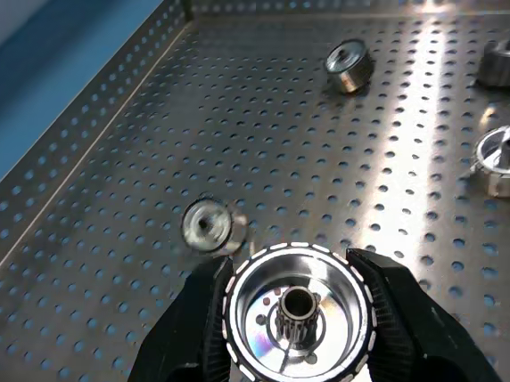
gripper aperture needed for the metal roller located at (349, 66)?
Edge to edge, the metal roller located at (349, 66) spans 43mm.
